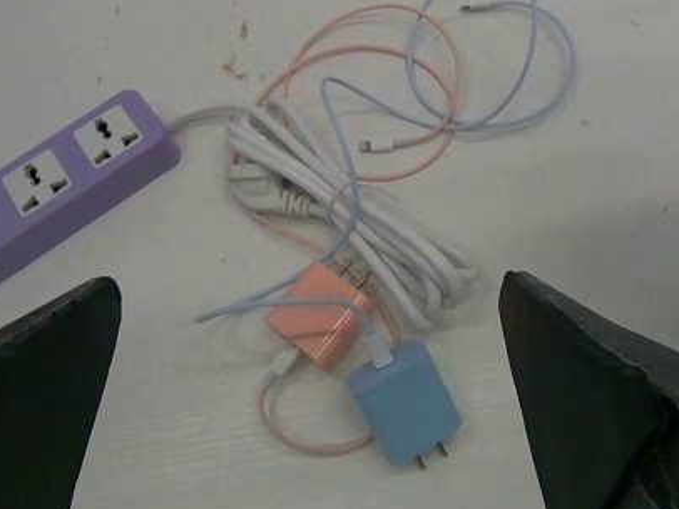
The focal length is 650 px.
viewer distance to the blue charger at (408, 409): 306 millimeters
estimated width of the blue charger at (408, 409): 41 millimeters
the orange charger at (323, 330) camera range: 335 millimeters
